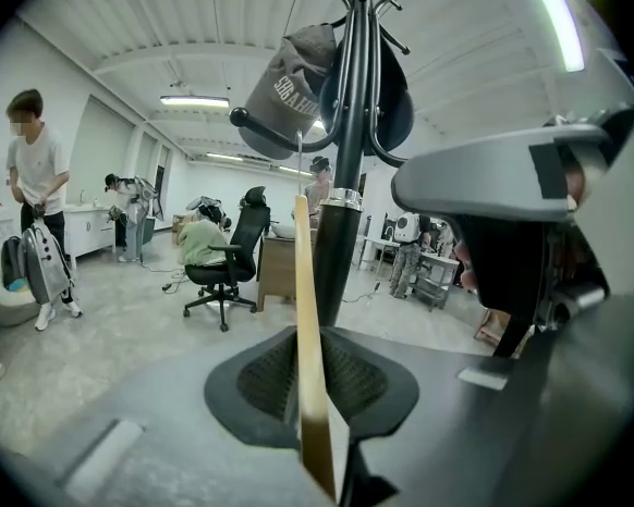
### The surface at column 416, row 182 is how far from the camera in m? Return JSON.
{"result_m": 0.07}

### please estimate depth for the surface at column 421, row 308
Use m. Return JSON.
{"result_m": 2.26}

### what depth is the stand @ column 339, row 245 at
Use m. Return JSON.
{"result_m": 0.19}

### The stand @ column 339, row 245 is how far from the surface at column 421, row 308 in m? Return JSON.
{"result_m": 2.74}

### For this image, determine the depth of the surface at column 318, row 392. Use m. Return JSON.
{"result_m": 0.07}

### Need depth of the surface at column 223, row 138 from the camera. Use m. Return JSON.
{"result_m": 3.41}

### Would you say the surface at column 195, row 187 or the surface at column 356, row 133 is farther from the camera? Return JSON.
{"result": "surface at column 195, row 187"}

